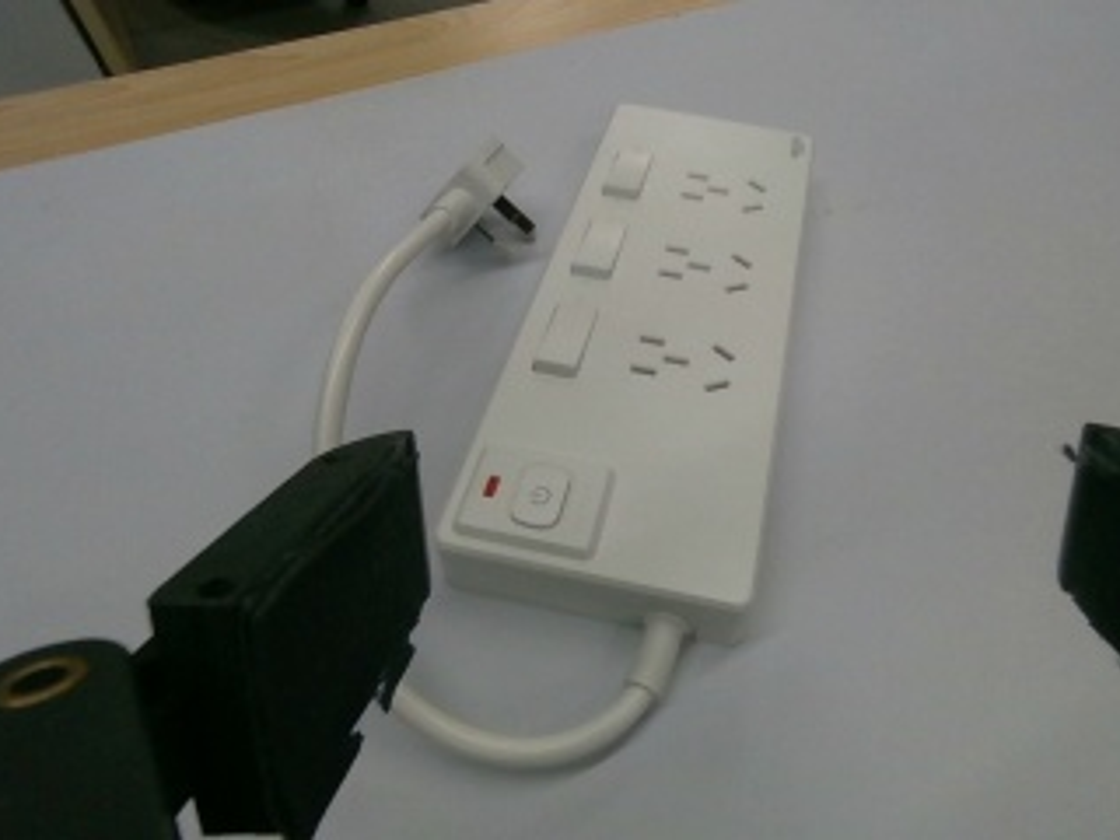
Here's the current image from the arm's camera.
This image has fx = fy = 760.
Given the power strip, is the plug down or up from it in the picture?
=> up
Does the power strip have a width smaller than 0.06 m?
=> No.
